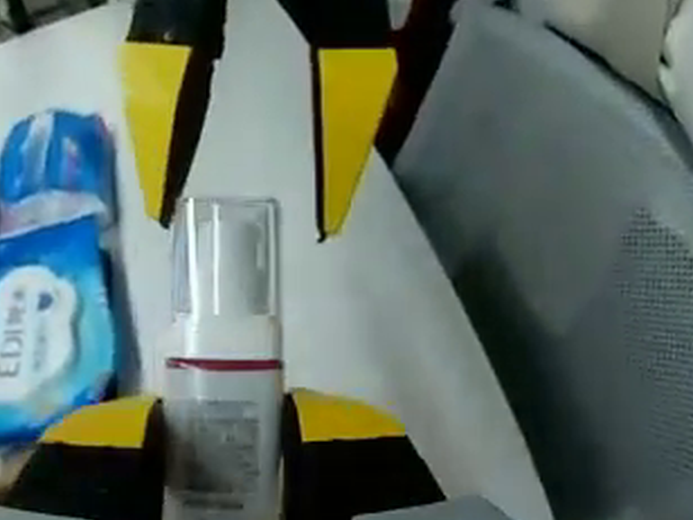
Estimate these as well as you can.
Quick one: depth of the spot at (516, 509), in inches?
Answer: About 9.8 in.
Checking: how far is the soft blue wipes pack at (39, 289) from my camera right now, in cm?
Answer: About 28.5 cm from the camera.
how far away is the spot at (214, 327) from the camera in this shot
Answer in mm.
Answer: The depth is 106 mm.
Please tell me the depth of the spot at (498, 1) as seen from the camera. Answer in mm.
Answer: Around 989 mm.
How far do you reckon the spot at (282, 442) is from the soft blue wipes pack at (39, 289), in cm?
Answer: Looks like 26.8 cm.
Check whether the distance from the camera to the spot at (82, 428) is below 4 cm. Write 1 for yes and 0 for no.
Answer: 0
